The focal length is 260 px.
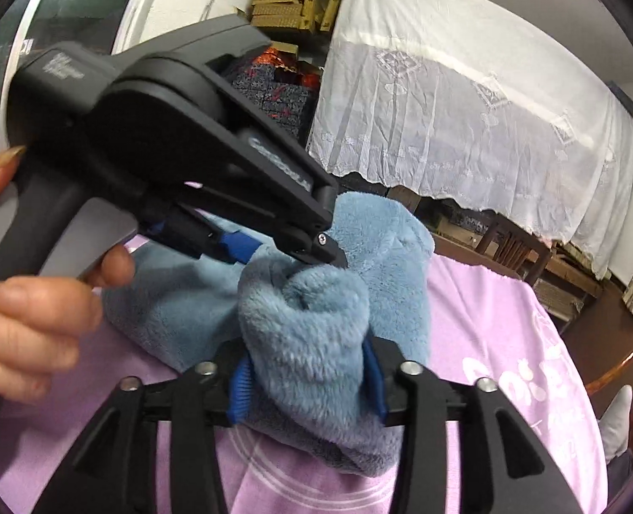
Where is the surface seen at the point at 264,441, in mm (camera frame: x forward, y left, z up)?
(124, 30, -111)

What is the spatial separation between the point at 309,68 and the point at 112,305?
175.4cm

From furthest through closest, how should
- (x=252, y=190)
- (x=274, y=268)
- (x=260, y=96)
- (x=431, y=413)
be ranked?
(x=260, y=96)
(x=274, y=268)
(x=252, y=190)
(x=431, y=413)

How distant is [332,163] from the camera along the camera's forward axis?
108.7 centimetres

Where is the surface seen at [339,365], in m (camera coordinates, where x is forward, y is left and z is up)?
(0.083, -0.008, -0.037)

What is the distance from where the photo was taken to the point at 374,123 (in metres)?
0.960

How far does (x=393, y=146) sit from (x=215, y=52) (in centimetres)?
105.2

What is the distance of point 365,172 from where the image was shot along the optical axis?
41.81 inches

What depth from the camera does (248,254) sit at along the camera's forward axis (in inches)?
5.77

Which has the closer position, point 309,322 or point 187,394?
point 187,394

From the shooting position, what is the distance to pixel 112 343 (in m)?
0.139

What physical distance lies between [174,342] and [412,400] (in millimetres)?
125

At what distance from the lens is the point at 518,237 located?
30.04 inches

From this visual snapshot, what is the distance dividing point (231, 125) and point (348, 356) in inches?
3.23

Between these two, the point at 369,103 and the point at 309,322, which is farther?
the point at 369,103

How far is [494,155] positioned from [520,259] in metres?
0.461

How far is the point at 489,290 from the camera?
400 millimetres

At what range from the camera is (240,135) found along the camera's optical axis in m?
0.064

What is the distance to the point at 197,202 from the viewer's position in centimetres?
8.5

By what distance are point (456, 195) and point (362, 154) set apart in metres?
0.452

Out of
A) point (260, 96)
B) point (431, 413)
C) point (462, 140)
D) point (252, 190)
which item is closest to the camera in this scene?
point (431, 413)

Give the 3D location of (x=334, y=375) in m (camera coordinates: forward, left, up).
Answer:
(0.082, -0.006, -0.040)

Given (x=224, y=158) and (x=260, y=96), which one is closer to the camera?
(x=224, y=158)
